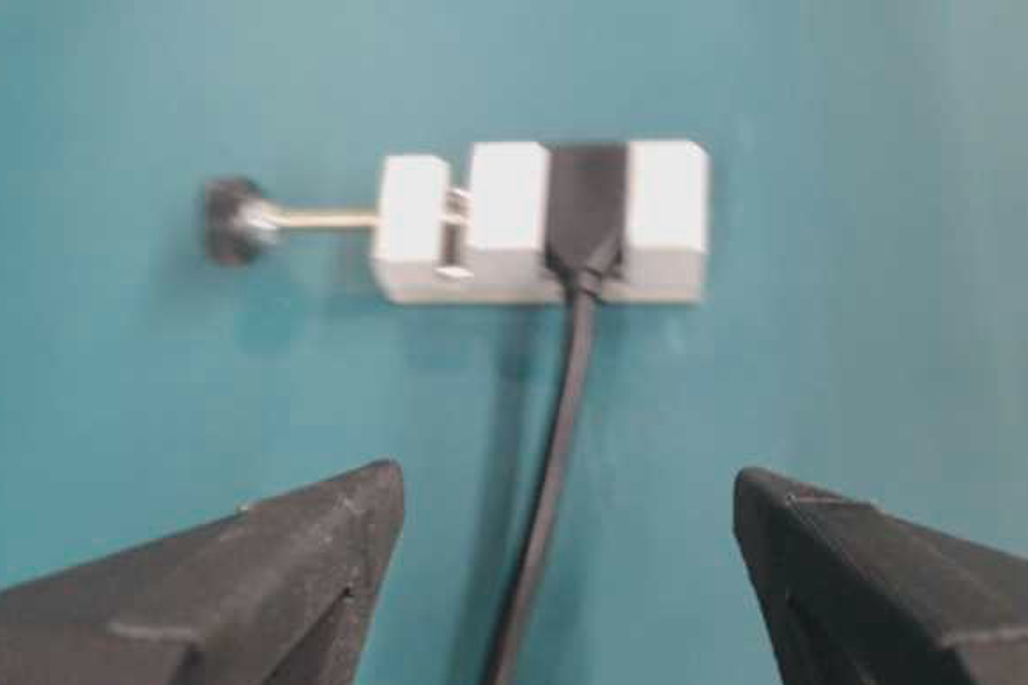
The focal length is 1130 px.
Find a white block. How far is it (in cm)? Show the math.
Pixel: (416, 181)
Endpoints: (405, 302), (415, 157)
Size in the image = sqrt((415 - 405)**2 + (302 - 157)**2) = 145 px
True size ~ 3.0 cm
Distance from the camera = focal length * true size / size in the image = 1130 * 3.0 / 145 = 23.4 cm
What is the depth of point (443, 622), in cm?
20.9
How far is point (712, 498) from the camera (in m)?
0.21
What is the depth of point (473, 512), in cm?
21.8
